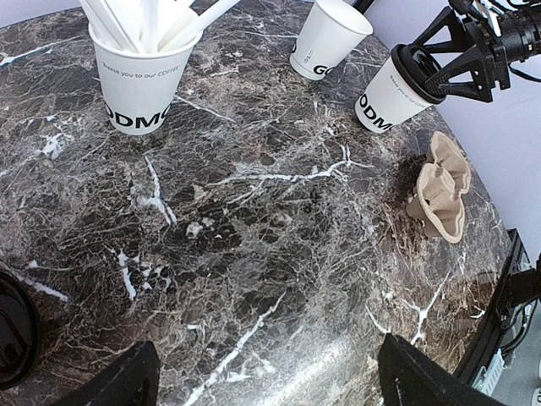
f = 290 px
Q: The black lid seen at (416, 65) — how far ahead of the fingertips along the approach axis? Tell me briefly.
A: I'd say 25.4 cm.
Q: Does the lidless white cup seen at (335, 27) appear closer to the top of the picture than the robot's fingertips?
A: Yes.
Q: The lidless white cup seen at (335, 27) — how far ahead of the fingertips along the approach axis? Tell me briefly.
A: I'd say 30.6 cm.
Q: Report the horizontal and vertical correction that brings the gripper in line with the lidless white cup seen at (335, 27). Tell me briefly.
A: It needs 8.4 cm right and 16.2 cm up.
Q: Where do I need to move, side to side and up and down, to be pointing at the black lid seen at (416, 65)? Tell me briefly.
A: 17.1 cm right and 12.1 cm up, then it's aligned.
